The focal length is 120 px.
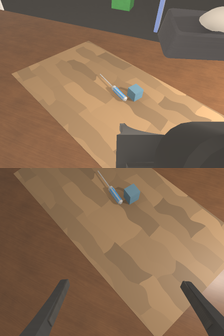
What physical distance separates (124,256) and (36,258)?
0.775ft

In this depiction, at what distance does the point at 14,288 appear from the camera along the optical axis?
0.981 feet

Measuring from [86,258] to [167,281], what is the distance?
20.7cm

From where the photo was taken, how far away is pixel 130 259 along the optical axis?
0.297 meters

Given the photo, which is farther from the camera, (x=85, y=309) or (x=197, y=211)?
(x=197, y=211)

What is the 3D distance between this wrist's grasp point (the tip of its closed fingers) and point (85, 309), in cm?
22.4

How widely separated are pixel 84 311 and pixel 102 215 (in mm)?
252

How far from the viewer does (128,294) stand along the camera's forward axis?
0.913ft

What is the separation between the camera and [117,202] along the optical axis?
32.9 cm

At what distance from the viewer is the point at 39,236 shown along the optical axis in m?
0.328

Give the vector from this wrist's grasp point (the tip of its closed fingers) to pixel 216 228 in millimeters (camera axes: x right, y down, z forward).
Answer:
(260, -86, 205)

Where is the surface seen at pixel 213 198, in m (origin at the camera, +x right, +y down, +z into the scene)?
(0.281, -0.150, 0.323)

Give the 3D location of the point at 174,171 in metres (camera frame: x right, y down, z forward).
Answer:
(0.187, -0.243, 0.351)

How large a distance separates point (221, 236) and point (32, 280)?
49.6 cm

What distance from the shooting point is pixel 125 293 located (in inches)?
10.98

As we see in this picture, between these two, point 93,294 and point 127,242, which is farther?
point 127,242

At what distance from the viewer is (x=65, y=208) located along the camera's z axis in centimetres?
34.4

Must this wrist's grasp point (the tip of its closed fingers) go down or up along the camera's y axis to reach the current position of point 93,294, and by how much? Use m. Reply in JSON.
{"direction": "down", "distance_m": 0.077}

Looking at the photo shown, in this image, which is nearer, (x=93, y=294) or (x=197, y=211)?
(x=93, y=294)

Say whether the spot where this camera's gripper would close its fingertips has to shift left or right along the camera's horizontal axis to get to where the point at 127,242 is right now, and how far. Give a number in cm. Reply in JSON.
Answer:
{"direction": "right", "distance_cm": 3.1}

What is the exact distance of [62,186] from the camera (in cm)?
36.2

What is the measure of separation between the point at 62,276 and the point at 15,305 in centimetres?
13.3

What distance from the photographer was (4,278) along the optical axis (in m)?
0.307

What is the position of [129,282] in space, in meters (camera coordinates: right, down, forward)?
(0.042, 0.075, 0.284)

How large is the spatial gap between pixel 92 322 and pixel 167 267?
0.728 feet
